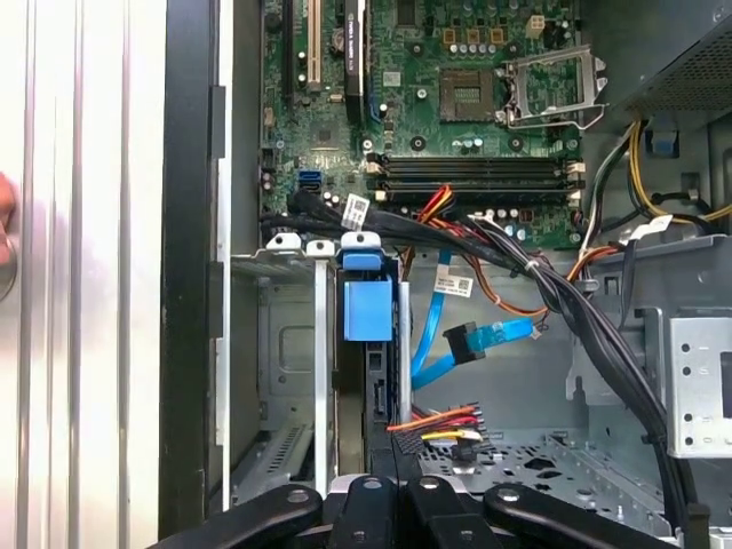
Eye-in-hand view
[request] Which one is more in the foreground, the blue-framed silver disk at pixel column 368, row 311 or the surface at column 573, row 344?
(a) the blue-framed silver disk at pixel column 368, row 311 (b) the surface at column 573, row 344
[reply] a
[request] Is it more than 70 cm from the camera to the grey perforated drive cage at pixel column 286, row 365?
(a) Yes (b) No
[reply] b
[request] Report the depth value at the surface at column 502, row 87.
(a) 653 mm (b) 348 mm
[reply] b
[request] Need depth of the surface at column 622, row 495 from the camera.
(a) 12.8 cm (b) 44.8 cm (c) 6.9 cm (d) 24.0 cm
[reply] d
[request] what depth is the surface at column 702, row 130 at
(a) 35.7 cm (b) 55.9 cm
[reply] a
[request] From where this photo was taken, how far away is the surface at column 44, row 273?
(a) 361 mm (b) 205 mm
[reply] a
